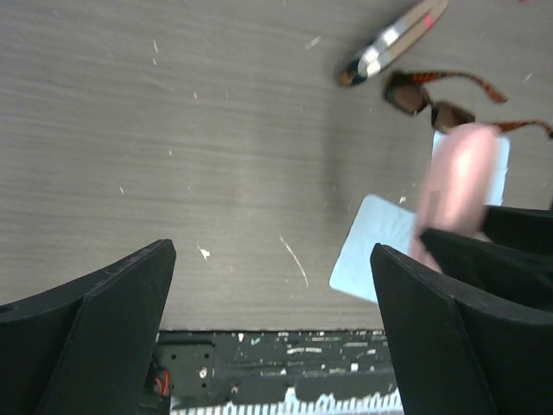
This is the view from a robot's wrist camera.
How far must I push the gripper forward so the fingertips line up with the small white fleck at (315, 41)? 34.5cm
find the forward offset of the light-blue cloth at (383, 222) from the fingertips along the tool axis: 20.4cm
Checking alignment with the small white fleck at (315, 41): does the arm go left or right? right
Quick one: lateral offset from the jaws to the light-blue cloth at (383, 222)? 15.0cm right
